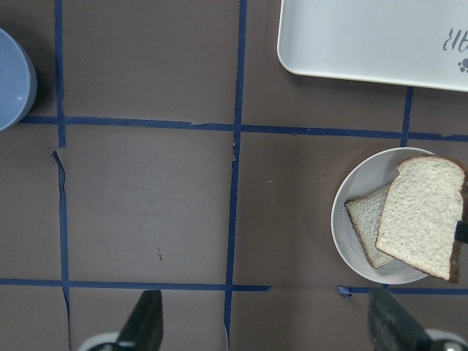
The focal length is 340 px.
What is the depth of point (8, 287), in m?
0.50
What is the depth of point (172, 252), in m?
0.50
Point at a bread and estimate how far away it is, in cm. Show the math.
Location: (425, 206)
Edges: (416, 268), (432, 155)
Apparent size = √((432 − 416)² + (268 − 155)²) = 114 px
Physical size ≈ 13.3 cm
Distance from the camera = focal length × physical size ÷ apparent size = 340 × 13.3 ÷ 114 = 39.7 cm
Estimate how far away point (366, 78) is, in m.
0.46
